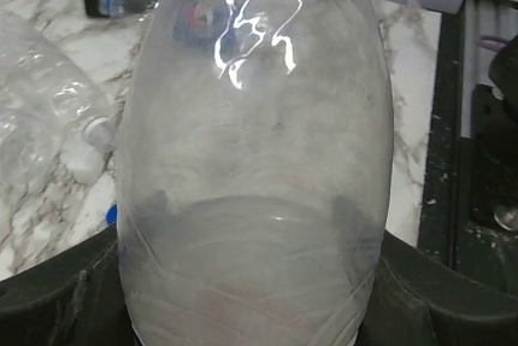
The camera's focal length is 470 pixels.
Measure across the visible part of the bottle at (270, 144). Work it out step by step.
Physical size ≈ 5.1 cm
Edge pixels: (119, 144), (392, 144)
Size in pixels = 392 - 119 = 273 px
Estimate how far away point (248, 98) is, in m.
0.073
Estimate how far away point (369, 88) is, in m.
0.083
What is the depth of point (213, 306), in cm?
8.0
